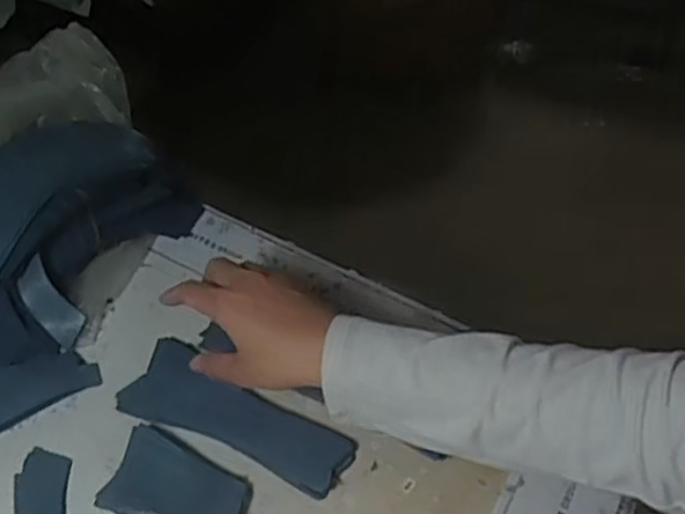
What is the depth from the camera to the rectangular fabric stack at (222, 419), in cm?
54.6
